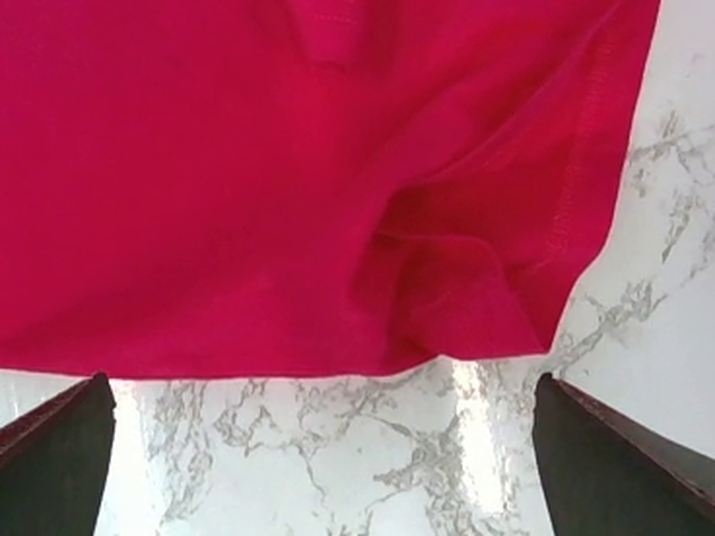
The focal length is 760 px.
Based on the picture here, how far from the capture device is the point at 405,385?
0.271 m

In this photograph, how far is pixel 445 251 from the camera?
25.5 cm

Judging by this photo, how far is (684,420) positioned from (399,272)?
116mm

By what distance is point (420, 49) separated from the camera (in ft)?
0.901

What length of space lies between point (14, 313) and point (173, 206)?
6.9 cm

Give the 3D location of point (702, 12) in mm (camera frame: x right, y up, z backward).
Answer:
(125, 93, -281)

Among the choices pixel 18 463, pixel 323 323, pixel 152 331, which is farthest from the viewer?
pixel 152 331

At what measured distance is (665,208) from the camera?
10.87 inches

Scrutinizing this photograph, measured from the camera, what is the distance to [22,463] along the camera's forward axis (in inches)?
4.06

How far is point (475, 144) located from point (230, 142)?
0.283 feet

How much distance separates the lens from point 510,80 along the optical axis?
26.9 centimetres

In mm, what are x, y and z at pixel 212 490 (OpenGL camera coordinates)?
(-52, -80, -268)

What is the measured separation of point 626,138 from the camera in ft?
0.892

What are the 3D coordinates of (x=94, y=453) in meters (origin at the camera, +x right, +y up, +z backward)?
(-0.048, -0.034, -0.134)

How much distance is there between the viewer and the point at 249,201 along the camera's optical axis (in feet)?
0.889

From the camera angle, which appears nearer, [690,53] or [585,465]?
[585,465]

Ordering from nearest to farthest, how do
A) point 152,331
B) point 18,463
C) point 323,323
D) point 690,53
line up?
point 18,463 → point 323,323 → point 152,331 → point 690,53

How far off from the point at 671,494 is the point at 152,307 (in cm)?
20.5

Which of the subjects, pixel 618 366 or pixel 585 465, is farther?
pixel 618 366

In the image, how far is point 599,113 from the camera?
0.274 meters

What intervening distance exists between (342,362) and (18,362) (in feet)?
0.386

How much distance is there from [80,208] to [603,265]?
188mm
